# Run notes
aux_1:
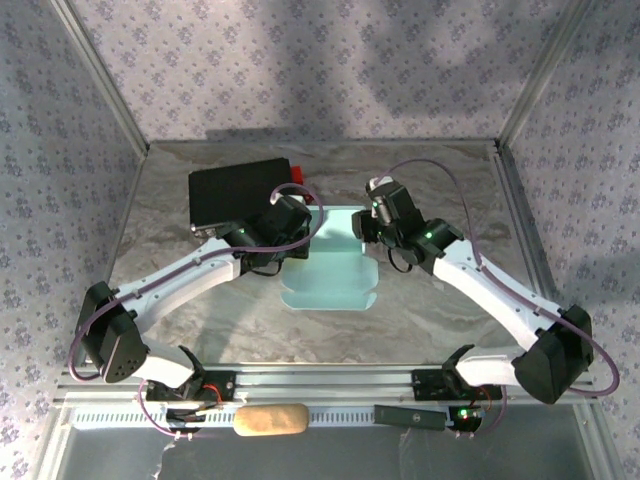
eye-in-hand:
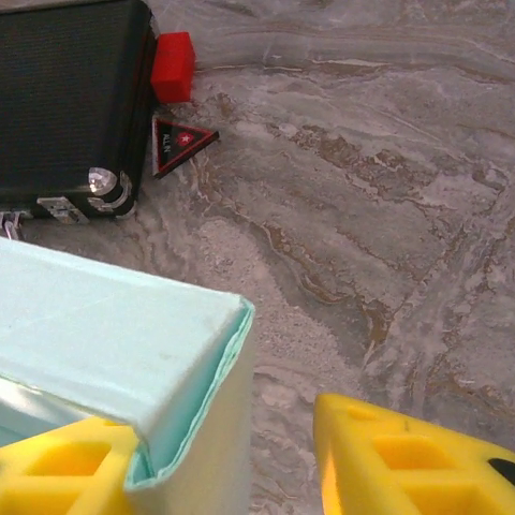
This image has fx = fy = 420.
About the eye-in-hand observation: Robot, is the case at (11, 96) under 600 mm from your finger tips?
Yep
